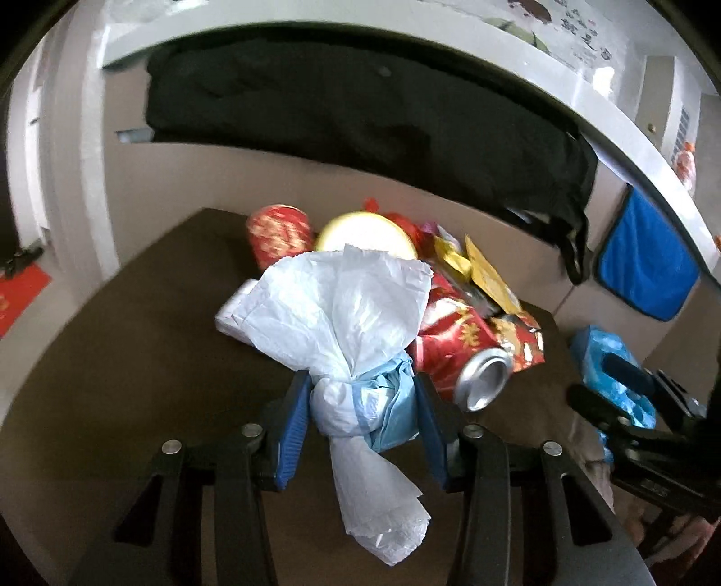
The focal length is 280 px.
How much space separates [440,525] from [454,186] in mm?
341

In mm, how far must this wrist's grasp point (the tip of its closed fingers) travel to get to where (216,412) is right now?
108

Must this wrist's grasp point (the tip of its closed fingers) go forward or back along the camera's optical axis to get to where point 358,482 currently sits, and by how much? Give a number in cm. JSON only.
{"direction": "back", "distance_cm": 3.7}

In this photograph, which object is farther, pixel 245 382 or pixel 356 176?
pixel 356 176

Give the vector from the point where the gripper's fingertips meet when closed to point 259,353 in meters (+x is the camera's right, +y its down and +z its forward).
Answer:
(-0.079, 0.004, 0.074)

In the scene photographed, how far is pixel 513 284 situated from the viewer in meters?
0.377

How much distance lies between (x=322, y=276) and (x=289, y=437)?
0.219ft

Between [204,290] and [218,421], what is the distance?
13.7cm

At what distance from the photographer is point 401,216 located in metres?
0.313

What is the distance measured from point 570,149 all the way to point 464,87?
0.513 feet

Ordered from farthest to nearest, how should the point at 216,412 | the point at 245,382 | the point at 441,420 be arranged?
1. the point at 245,382
2. the point at 216,412
3. the point at 441,420

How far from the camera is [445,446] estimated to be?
72 mm

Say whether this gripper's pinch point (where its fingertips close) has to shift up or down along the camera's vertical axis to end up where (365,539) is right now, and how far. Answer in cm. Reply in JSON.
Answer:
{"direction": "down", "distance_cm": 6.0}

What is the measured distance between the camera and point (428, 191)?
32.2cm

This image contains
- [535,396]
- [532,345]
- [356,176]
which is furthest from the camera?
[356,176]

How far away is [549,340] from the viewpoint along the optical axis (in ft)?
1.070

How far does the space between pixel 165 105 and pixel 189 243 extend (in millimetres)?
244

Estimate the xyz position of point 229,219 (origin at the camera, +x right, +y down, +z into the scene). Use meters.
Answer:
(-0.187, -0.120, 0.351)

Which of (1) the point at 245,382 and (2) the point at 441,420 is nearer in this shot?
(2) the point at 441,420

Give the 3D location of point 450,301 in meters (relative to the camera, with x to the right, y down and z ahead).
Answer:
(0.076, -0.002, 0.228)

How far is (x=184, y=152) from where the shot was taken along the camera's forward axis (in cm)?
32.2

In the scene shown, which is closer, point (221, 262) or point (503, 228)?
point (221, 262)

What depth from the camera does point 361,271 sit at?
11.8 centimetres

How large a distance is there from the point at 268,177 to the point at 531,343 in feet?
1.302

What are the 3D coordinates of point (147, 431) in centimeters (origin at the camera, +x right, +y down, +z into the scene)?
(-14.2, 8.4, 12.8)

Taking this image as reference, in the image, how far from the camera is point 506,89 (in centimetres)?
21.9

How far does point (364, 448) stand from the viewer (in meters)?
0.104
